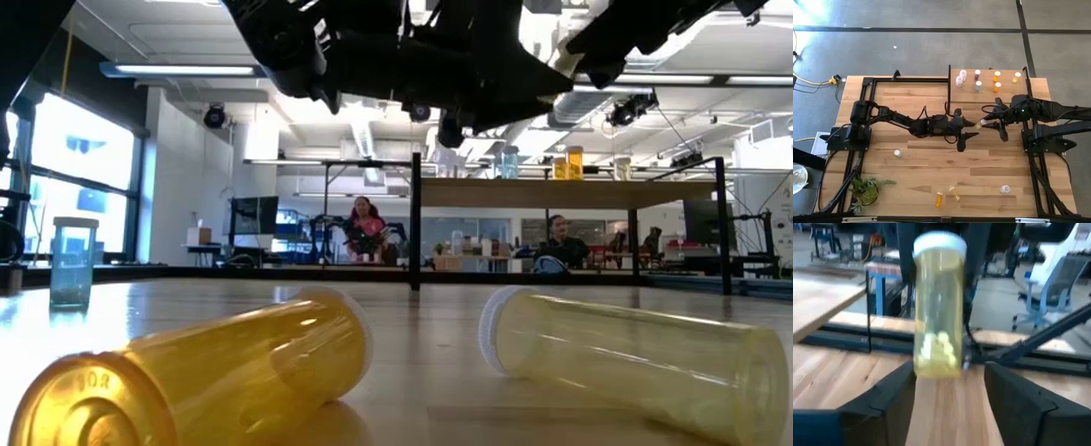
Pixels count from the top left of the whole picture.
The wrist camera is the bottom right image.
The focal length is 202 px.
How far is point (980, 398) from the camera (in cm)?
35.2
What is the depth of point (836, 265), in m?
4.571
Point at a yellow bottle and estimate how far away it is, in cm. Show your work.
Position in the image: (938, 310)
Opposite edges: (915, 304), (962, 305)
Span in pixels = √((962 − 915)² + (305 − 304)²) = 47 px
Physical span ≈ 2.3 cm
Depth = focal length × physical span ÷ span in pixels = 202 × 2.3 ÷ 47 = 9.9 cm
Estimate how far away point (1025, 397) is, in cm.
6.8
